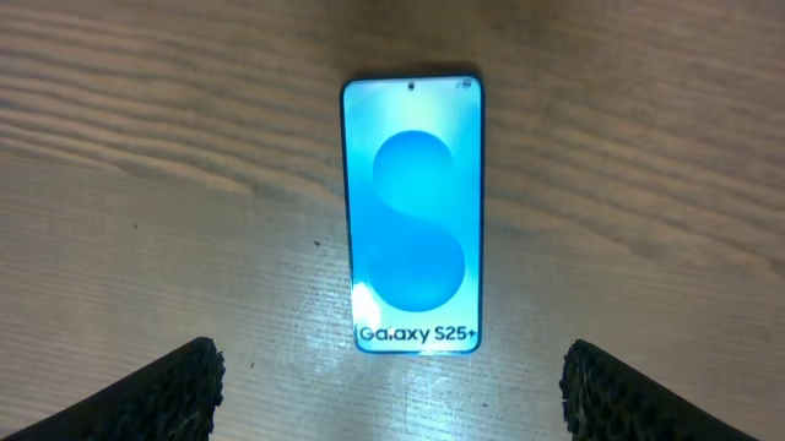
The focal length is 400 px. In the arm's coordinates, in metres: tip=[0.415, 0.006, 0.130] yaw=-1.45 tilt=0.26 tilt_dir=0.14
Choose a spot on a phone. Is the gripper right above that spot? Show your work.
Phone: at (412, 118)
Going straight down, the gripper lands at: (394, 237)
Gap right in the image: about 0.009 m
Gap up in the image: about 0.064 m
Image right, in the arm's axes = (cos(yaw), sin(yaw)) = (cos(-1.45), sin(-1.45)) = (0.121, -0.993)
Image up, in the arm's axes = (-sin(yaw), cos(yaw)) = (0.993, 0.121)
Move = gap right * image right + gap up * image up = 0.009 * (0.121, -0.993) + 0.064 * (0.993, 0.121) = (0.065, -0.001) m
New position = tip + move = (0.415, 0.006) + (0.065, -0.001) = (0.480, 0.005) m
Length of the move = sqrt(0.065^2 + (-0.001)^2) = 0.065 m
Lined up (within 0.02 m)? 0.065 >= 0.02, so no
